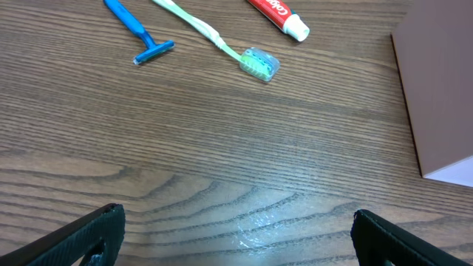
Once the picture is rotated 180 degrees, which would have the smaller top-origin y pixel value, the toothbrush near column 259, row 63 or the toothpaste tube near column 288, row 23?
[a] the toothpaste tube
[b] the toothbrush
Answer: b
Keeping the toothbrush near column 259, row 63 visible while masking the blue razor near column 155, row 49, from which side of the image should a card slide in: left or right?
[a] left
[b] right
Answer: a
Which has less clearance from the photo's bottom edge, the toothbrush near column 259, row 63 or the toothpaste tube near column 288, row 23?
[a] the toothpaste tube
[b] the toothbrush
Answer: b
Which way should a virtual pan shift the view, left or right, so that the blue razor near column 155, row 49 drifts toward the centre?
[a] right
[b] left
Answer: b
